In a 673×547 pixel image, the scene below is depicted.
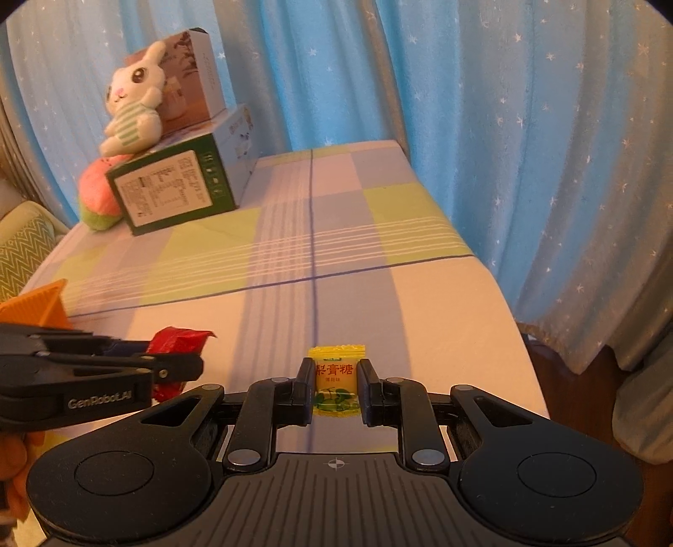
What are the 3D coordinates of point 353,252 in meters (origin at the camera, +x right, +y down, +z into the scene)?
(0.020, -0.042, 0.336)

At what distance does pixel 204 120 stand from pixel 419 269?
0.449 meters

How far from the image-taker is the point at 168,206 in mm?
429

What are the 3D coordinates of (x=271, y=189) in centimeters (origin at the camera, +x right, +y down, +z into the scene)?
(-10.1, -16.3, 48.1)

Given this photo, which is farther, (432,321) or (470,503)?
(432,321)

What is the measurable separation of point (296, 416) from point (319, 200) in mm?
373

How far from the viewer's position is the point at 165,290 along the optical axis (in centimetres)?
33.9

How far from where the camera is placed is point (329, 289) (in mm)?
302

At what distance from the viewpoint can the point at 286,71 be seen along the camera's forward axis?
556mm

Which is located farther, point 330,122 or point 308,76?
point 330,122

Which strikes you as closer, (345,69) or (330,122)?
(345,69)

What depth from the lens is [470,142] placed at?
0.604 meters

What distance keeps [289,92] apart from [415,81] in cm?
27.3

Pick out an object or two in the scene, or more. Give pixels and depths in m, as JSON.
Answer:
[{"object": "table", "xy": [442, 303], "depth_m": 0.269}, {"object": "green cardboard box", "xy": [177, 192], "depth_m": 0.415}, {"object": "small yellow candy wrapper", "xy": [337, 381], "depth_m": 0.132}]

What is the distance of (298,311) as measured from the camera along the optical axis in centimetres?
28.8

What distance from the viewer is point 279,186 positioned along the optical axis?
0.484 m

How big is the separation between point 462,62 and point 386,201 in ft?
1.341

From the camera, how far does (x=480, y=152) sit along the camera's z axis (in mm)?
599
